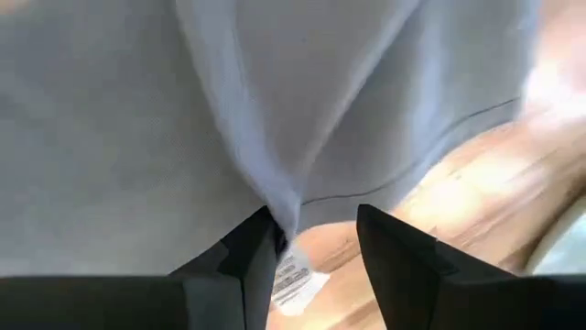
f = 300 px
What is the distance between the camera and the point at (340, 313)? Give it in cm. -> About 23.0 cm
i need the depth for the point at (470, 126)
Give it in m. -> About 0.156 m
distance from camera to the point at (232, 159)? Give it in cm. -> About 11.7 cm
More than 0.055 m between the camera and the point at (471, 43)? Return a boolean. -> True
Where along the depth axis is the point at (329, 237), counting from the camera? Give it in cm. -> About 16.9 cm
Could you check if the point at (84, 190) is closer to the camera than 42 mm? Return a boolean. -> False
